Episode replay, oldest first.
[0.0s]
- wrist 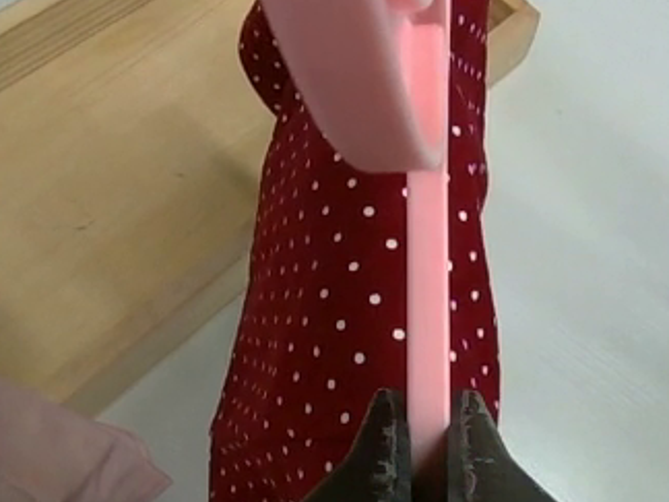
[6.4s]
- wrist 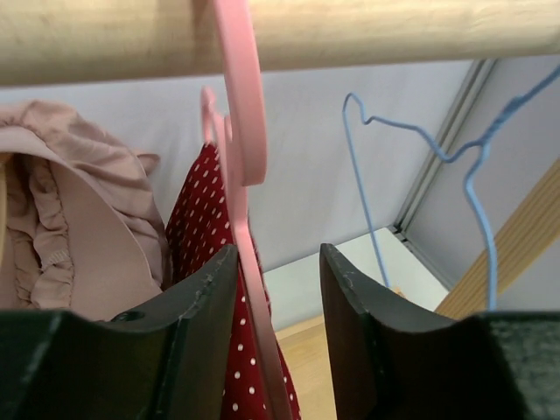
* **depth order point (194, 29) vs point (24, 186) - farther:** Point (24, 186).
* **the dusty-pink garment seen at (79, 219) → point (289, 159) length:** 38.5cm.
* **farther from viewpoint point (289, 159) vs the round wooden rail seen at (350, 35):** Point (289, 159).
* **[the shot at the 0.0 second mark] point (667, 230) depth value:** 59.7cm.
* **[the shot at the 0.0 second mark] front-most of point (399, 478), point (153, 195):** Point (399, 478).
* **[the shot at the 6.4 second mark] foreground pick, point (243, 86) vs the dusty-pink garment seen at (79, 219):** Point (243, 86).
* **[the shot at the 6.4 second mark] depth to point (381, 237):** 84.2cm.
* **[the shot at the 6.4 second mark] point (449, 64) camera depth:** 58.8cm.
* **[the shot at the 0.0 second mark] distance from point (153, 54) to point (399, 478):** 57.0cm.
